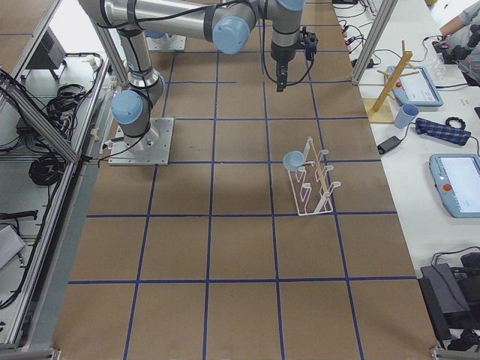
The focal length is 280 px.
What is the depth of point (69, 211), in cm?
194.8
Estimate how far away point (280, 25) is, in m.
0.712
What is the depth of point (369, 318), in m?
0.885
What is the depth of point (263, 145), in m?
1.220
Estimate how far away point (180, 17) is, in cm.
63.8
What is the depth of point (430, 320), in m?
0.878
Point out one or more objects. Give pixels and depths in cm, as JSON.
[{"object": "blue plaid cloth case", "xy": [445, 133], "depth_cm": 130.3}, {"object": "blue cup on desk", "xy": [407, 112], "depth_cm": 129.5}, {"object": "aluminium frame post", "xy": [376, 36], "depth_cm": 118.2}, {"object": "white wire cup rack", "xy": [312, 191], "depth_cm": 111.1}, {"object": "black bead bracelet", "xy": [448, 119], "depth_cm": 137.9}, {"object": "wooden mug tree stand", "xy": [381, 108], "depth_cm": 139.8}]
